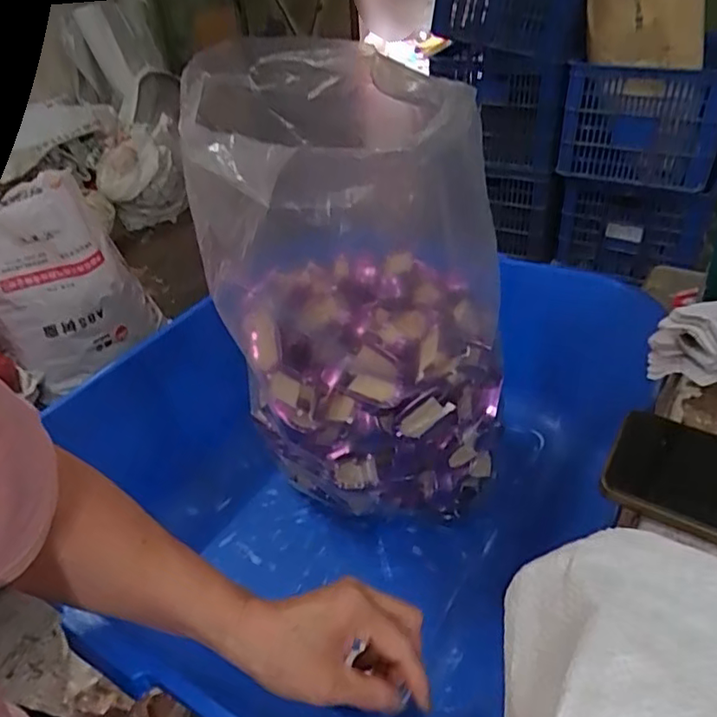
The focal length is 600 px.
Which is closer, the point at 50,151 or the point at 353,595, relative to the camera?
the point at 353,595

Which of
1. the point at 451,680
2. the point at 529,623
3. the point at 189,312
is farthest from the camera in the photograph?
the point at 189,312

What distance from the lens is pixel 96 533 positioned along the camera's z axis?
35.3 centimetres

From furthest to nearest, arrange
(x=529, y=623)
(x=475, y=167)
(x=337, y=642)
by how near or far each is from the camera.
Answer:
(x=475, y=167), (x=337, y=642), (x=529, y=623)

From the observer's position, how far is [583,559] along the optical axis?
1.036 feet

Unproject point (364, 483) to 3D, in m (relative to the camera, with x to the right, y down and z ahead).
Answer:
(0.006, 0.119, 0.573)

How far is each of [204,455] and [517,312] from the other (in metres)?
0.44

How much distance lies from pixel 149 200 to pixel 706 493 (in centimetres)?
229.2

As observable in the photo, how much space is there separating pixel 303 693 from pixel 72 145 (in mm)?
2585

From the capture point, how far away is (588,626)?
0.934 feet

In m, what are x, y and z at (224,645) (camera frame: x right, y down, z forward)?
(-0.080, 0.171, 0.358)

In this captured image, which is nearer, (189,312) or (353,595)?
(353,595)

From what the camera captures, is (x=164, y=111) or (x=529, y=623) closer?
(x=529, y=623)

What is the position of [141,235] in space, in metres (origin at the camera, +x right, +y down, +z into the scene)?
(-0.819, -0.463, 2.275)

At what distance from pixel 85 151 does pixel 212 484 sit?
2.10 meters

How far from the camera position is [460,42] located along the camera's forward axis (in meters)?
1.69

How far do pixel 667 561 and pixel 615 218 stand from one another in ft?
5.90

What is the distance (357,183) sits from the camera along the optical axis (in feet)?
1.22

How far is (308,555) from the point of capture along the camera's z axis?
639mm

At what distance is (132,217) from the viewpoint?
2.27 metres

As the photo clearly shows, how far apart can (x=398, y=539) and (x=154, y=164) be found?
6.893 ft

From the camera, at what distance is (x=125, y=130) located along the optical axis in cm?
239.1

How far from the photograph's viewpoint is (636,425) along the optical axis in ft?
1.28
